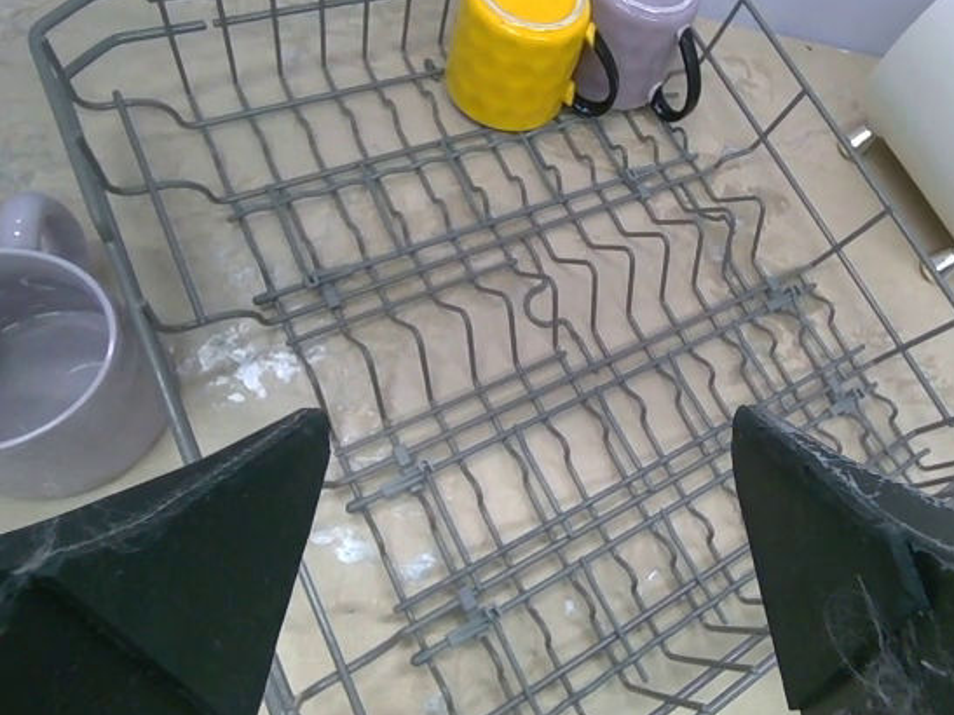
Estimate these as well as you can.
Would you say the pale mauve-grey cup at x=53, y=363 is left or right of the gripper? left
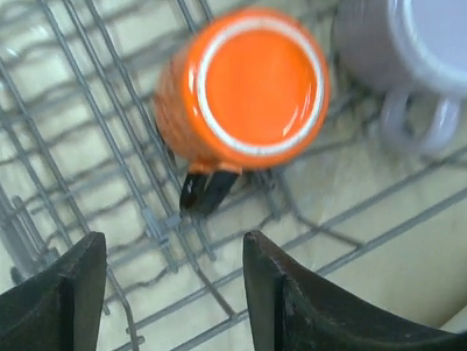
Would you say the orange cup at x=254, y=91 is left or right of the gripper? right
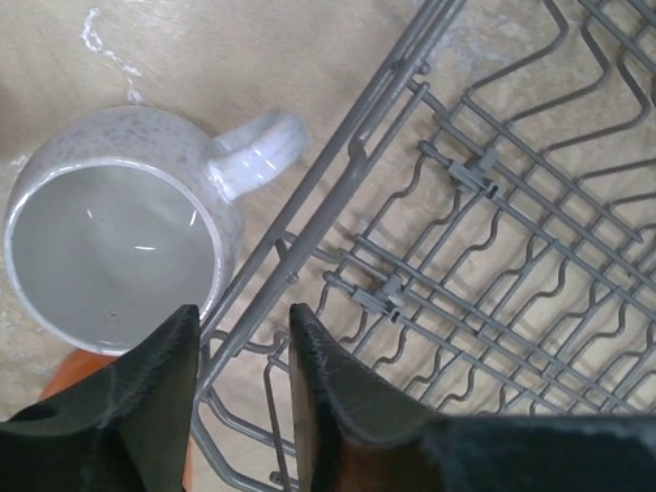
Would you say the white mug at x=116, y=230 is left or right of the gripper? left
